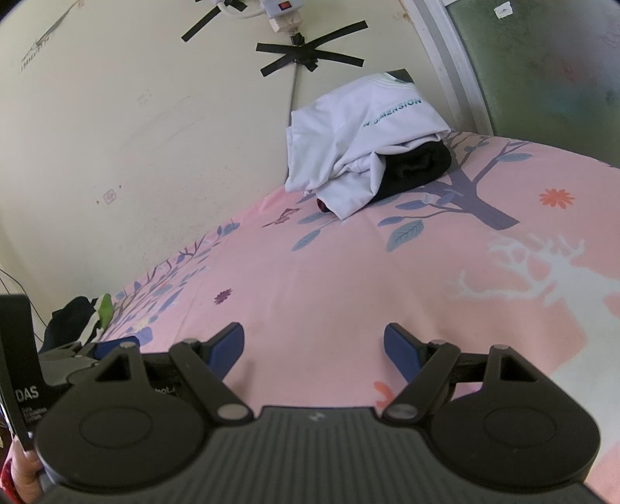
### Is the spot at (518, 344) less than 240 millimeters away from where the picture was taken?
yes

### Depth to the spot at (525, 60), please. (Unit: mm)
Roughly 267 millimeters from the viewpoint.

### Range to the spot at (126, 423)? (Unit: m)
I'd estimate 0.046 meters.

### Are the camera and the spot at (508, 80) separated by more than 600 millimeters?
no

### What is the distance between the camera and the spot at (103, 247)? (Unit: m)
It's 0.545 meters away.

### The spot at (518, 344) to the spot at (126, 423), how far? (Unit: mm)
About 161 millimeters apart.

